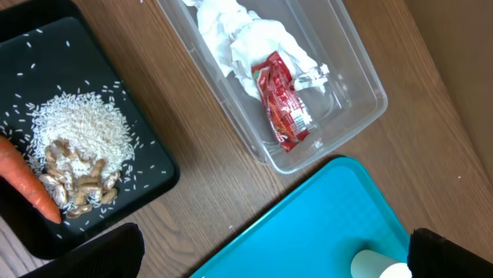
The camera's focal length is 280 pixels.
How far are the gripper fingertips from the red wrapper? A rough figure will do.
0.31 metres.
Find: distance between gripper tips and the black tray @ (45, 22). A rough figure will do.
0.43 metres.
